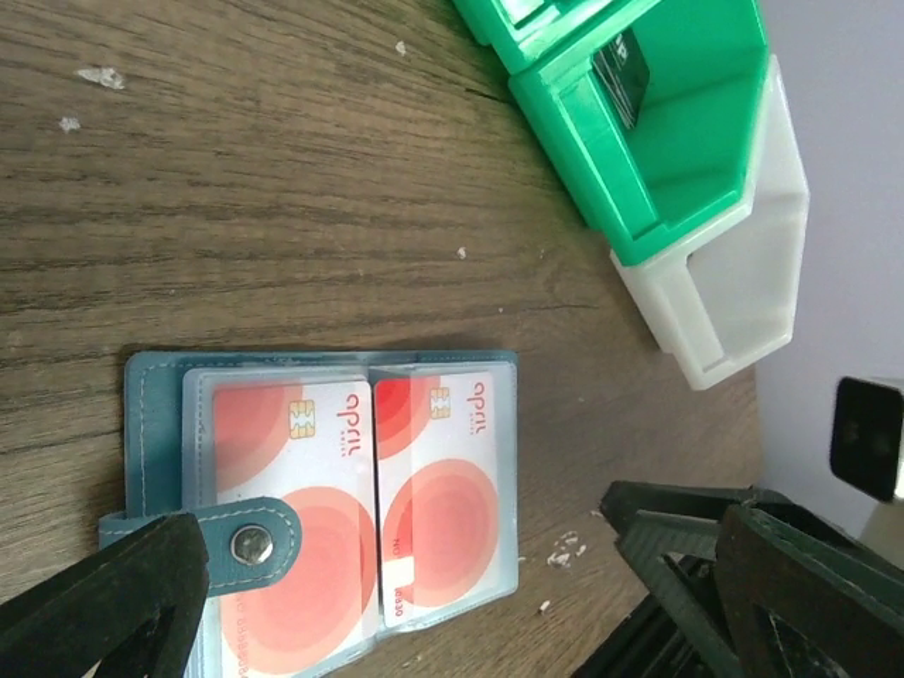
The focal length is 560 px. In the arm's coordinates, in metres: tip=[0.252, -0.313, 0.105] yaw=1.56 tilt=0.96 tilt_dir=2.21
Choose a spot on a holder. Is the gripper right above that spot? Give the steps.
Holder: pixel (150, 410)
Spot straight below the gripper: (250, 494)
Error right in the picture: about -0.018 m
Error up in the picture: about 0.022 m
Picture right, in the arm's axes = (cos(yaw), sin(yaw)) = (cos(1.56), sin(1.56)) = (0.011, 1.000)
Picture up, in the arm's axes = (-sin(yaw), cos(yaw)) = (-1.000, 0.011)
Move = error right * picture right + error up * picture up = -0.018 * (0.011, 1.000) + 0.022 * (-1.000, 0.011) = (-0.022, -0.018) m
New position = tip + move = (0.252, -0.313) + (-0.022, -0.018) = (0.230, -0.331) m
Distance to move = sqrt((-0.022)^2 + (-0.018)^2) = 0.028 m
Lined up (within 0.02 m)? 0.028 >= 0.02, so no
